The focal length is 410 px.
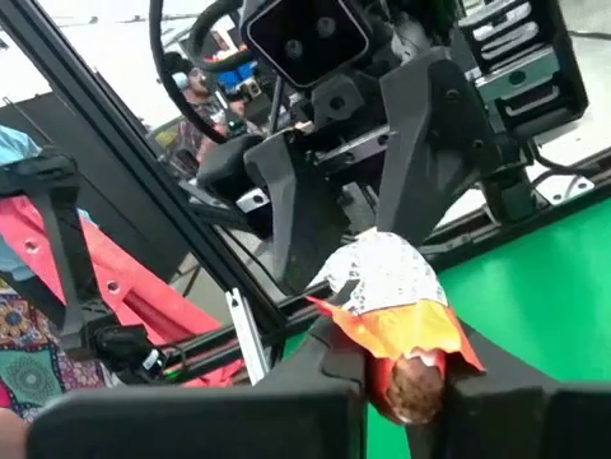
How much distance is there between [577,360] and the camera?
32.8 centimetres

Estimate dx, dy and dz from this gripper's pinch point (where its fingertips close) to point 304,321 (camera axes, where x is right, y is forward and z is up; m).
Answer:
(-0.019, 0.467, -0.110)

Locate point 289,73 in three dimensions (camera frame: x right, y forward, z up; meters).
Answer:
(-0.007, 0.188, 0.071)

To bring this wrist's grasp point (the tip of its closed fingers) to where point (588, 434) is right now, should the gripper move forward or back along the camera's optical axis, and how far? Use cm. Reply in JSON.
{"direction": "back", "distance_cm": 7.5}

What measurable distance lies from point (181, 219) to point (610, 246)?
0.476m

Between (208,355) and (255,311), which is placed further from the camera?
(208,355)

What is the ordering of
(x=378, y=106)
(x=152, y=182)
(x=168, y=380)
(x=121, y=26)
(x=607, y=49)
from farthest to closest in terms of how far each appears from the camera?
(x=121, y=26), (x=607, y=49), (x=168, y=380), (x=152, y=182), (x=378, y=106)

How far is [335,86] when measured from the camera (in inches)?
7.20

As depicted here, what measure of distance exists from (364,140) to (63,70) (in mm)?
388

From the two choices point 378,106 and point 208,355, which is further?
point 208,355

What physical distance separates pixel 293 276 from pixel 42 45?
425mm

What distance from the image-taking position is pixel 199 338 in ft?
2.251

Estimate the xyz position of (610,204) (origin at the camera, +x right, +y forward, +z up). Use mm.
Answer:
(348, 441, 28)

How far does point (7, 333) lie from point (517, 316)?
2301mm

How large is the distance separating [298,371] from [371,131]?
0.481ft

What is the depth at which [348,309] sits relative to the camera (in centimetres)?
8.5

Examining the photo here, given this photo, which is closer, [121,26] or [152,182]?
[152,182]

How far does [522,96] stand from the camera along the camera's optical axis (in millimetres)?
162

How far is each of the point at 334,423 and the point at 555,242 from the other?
494 millimetres

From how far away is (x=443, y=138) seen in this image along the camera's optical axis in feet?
0.462

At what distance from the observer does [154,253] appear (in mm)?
3398

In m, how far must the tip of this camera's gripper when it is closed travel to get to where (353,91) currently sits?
0.108

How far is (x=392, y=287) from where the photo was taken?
8.9 cm

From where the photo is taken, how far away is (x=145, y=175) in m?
0.490

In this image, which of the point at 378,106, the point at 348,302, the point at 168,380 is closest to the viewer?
the point at 348,302

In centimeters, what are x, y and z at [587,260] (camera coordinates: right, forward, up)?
(28.9, 40.0, -3.2)

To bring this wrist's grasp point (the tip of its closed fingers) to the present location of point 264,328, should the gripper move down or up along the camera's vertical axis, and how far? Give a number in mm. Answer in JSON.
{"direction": "down", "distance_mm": 119}
